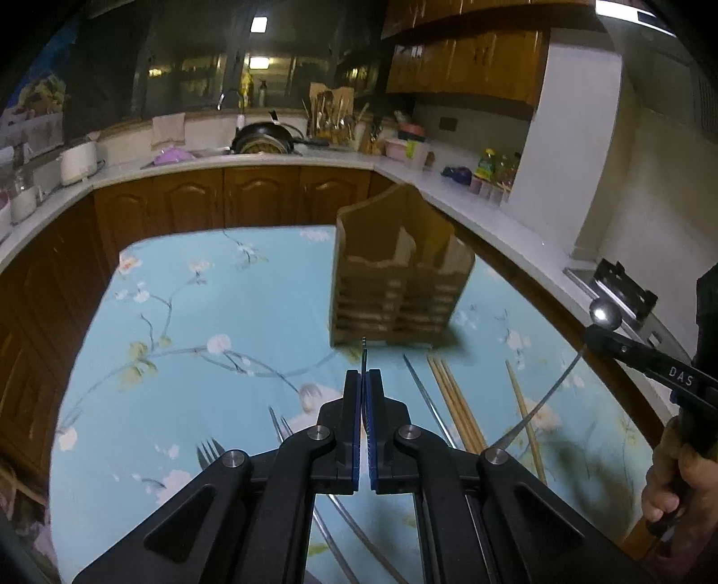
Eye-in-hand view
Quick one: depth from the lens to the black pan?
About 1041 millimetres from the camera.
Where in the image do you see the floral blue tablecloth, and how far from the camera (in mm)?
x=188, y=315, 322 millimetres
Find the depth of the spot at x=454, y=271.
I'd say 289 millimetres.
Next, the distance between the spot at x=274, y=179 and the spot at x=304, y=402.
1118 millimetres
